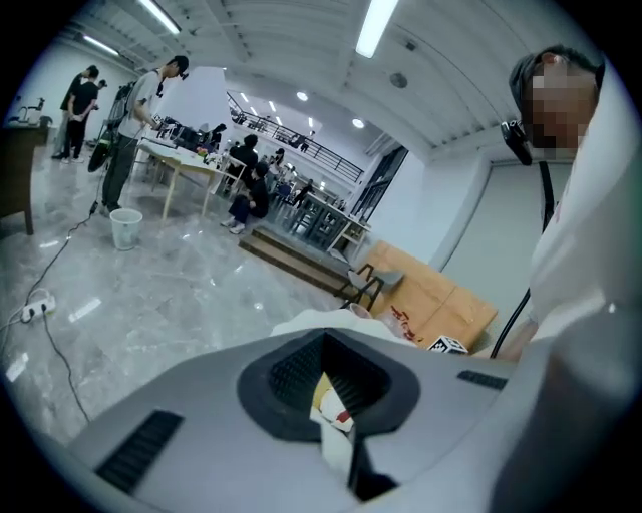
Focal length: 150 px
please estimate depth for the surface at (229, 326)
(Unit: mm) Roughly 808 millimeters.
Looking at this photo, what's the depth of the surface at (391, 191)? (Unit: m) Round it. Approximately 3.03 meters.
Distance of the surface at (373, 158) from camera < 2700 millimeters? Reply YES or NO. NO.
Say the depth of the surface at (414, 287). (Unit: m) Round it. Approximately 1.35 meters.
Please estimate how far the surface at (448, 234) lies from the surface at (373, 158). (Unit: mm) 3903 millimeters
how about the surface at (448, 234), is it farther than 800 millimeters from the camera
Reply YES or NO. YES.
